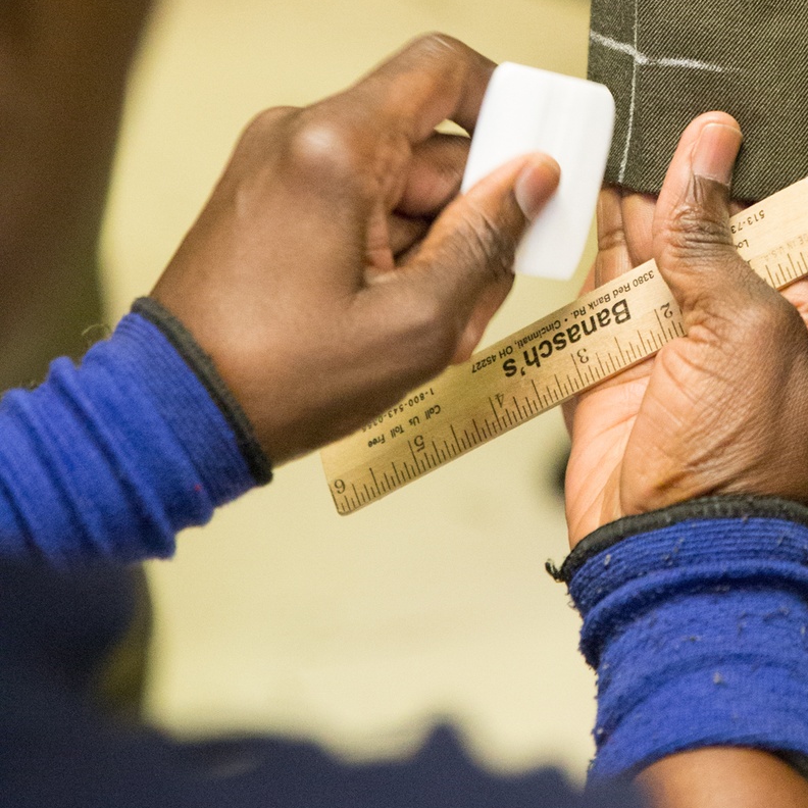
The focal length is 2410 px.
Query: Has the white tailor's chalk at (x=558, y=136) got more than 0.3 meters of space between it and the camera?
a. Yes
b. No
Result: a
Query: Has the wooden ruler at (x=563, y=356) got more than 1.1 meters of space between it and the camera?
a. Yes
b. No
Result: b
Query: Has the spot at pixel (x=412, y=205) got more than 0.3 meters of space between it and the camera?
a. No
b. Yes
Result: b
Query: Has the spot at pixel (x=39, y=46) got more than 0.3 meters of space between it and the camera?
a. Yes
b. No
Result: a
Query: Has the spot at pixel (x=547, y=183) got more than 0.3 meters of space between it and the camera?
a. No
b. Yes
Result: b
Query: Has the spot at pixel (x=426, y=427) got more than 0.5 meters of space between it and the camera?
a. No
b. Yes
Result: b
